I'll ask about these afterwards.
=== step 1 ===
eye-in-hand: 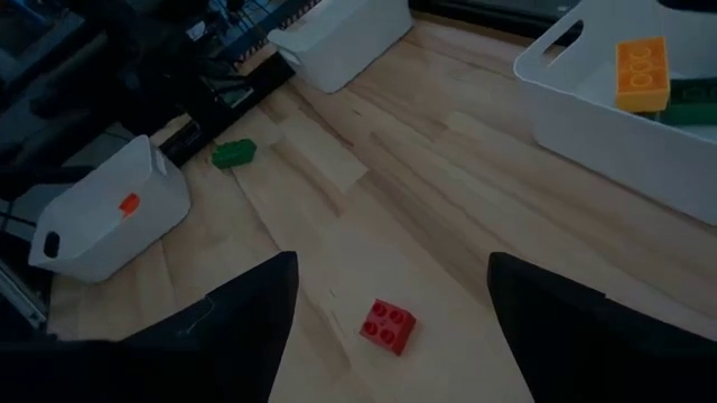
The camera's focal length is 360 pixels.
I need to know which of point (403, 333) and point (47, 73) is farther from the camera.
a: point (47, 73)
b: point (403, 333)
a
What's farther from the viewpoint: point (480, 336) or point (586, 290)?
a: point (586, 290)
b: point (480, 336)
b
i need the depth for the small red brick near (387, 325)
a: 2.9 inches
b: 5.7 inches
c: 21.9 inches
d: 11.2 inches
d
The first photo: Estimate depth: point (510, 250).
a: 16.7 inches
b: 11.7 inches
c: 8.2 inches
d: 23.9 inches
b
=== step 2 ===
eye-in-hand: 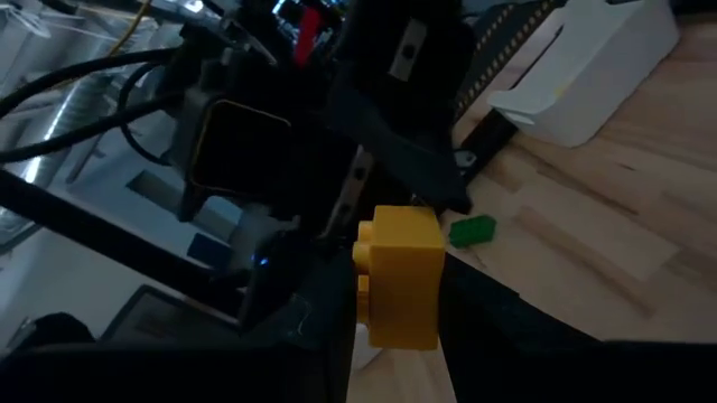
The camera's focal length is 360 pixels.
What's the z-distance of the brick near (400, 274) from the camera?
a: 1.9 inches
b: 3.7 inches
b
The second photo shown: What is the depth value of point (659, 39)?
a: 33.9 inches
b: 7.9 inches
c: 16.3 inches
c
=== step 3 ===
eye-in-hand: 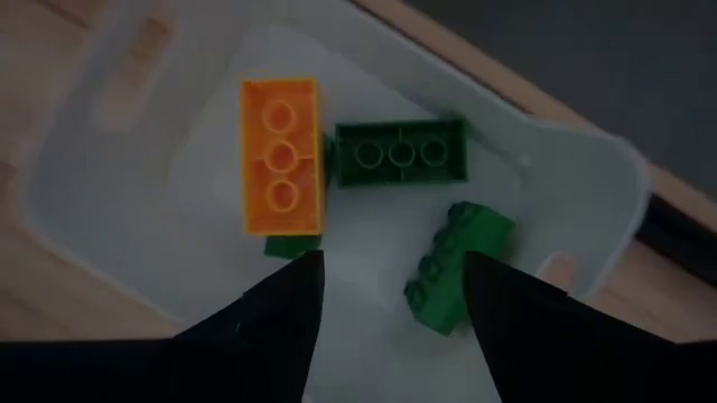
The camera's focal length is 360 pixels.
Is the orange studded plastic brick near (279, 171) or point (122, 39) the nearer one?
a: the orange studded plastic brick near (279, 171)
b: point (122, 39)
a
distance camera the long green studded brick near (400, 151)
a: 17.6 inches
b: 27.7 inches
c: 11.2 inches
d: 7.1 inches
d
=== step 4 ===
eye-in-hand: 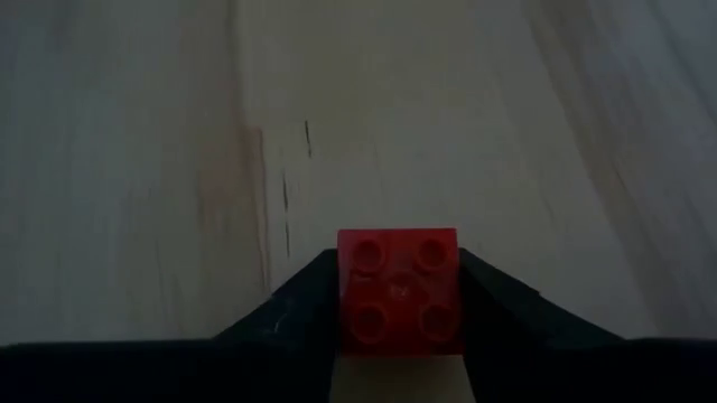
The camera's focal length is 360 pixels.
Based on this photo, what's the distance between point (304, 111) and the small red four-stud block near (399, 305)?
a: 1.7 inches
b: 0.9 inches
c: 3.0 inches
c
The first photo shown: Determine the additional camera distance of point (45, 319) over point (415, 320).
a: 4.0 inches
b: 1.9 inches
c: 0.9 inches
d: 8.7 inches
d
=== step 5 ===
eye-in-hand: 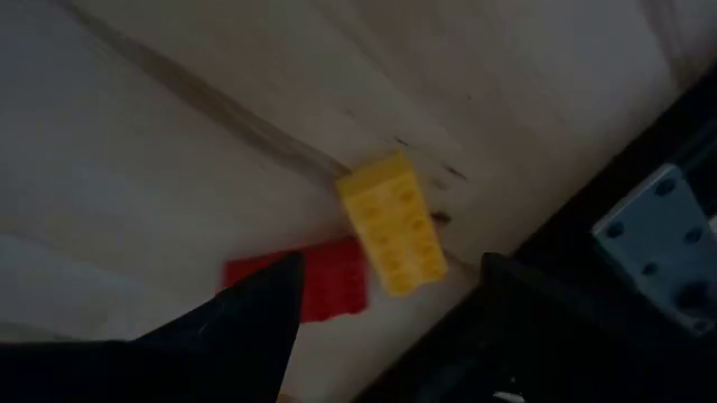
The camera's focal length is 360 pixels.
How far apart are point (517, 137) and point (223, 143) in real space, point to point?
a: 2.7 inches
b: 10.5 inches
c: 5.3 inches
c
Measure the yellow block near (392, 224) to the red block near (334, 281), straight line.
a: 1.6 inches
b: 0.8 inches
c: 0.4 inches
a
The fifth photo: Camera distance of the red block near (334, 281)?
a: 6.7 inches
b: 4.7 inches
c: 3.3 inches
a
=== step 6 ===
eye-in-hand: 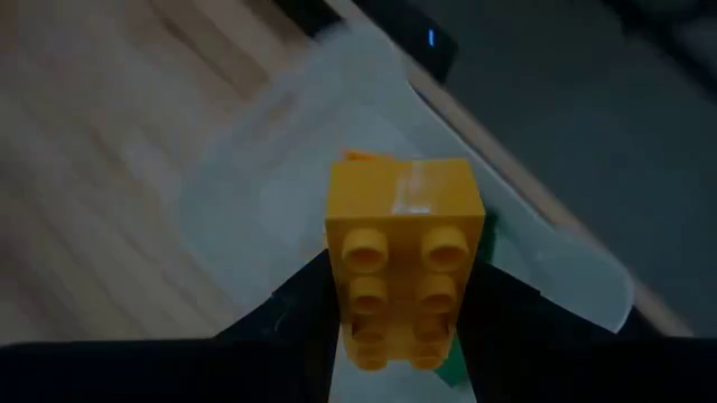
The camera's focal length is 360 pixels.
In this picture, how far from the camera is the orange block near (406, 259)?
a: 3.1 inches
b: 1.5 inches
a
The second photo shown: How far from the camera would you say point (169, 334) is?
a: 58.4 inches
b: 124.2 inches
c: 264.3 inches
a
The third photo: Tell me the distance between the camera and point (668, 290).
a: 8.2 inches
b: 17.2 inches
a
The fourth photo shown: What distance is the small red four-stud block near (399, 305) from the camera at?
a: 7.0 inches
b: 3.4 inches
b
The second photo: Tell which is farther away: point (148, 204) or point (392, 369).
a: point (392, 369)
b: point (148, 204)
b
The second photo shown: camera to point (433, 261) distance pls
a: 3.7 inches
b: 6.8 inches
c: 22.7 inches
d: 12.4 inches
a
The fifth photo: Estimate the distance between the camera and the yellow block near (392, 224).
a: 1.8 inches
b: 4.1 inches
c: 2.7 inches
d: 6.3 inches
d
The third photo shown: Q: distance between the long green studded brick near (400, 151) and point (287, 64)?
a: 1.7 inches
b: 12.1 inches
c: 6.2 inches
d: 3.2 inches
d
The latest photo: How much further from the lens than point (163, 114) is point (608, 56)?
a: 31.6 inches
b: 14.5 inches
a
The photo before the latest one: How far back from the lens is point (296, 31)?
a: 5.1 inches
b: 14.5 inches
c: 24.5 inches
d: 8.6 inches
a
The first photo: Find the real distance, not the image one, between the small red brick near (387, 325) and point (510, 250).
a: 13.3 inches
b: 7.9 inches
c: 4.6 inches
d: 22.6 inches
c
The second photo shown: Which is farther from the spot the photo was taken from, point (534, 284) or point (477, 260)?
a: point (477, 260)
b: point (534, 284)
a
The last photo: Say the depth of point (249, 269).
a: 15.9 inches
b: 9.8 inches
b
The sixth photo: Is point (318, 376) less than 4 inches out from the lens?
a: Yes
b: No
a
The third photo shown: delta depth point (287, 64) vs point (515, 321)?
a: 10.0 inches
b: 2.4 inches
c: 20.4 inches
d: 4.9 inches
d
